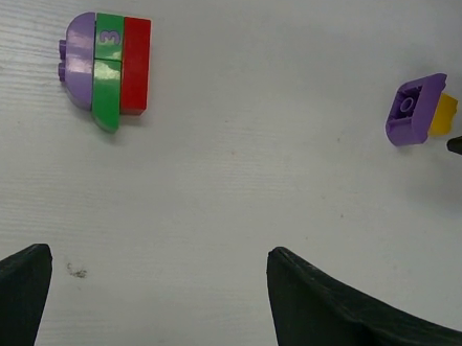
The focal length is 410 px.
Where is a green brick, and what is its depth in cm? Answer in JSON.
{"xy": [108, 24], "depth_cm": 27.9}
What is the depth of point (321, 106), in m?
0.353
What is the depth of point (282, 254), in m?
0.133
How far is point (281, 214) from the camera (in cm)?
35.2
